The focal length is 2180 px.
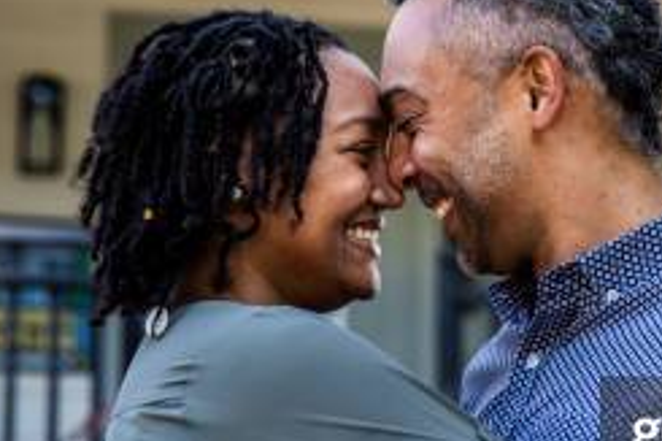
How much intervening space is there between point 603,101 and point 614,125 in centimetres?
3

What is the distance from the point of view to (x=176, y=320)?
7.49 feet

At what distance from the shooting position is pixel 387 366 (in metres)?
2.08

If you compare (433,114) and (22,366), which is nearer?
(433,114)

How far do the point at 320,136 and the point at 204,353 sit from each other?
0.32m

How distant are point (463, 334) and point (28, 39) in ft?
8.03

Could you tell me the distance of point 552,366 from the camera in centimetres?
225

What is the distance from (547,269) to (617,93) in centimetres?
20

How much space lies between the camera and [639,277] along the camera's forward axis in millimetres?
2222

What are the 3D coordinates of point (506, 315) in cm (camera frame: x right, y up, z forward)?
(20, -11, 243)

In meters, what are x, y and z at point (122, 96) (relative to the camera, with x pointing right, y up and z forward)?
(-0.23, 0.14, 2.41)

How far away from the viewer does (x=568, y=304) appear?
2.25 metres

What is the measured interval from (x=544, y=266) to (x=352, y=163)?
244 mm

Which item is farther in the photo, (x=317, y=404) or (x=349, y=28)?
(x=349, y=28)

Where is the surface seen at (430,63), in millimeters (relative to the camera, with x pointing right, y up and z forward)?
(107, 168, 2336)

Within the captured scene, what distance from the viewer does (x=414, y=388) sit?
6.73 ft

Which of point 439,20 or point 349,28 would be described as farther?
point 349,28

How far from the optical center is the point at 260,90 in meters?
2.34

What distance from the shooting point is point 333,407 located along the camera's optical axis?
6.68 ft

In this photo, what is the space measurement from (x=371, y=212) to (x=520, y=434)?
34 centimetres

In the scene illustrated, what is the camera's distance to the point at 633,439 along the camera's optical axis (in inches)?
81.8
